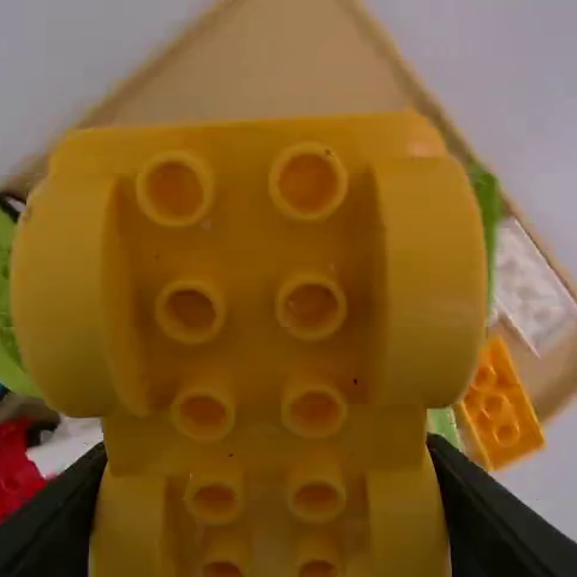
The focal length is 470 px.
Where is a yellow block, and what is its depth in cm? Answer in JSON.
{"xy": [255, 295], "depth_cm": 6.6}
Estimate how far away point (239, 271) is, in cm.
6.5
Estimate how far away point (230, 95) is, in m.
0.23
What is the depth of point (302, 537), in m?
0.08
